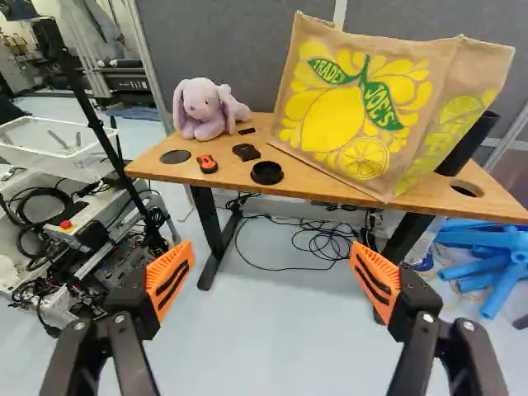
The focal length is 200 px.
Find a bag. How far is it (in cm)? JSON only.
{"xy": [373, 109], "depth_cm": 44.5}
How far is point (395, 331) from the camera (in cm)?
11.7
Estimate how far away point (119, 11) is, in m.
4.92
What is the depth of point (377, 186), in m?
0.46
